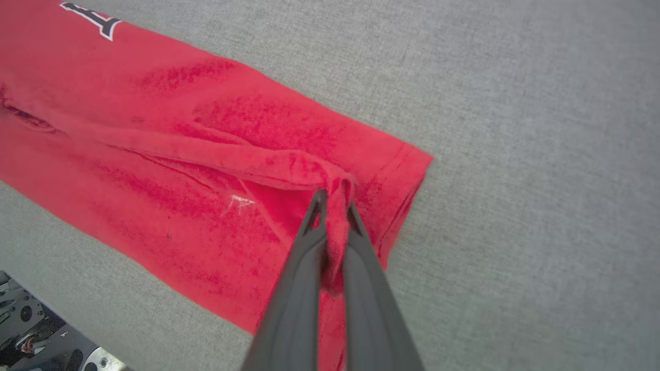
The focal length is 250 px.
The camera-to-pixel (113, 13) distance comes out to nineteen centimetres.
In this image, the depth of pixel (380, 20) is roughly seventeen centimetres.
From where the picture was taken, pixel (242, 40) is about seventeen centimetres away.
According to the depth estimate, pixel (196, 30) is eighteen centimetres from the camera.
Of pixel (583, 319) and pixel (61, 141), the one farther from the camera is pixel (61, 141).
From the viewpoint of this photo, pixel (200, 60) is seventeen centimetres away.
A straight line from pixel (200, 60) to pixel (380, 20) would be twelve centimetres long.
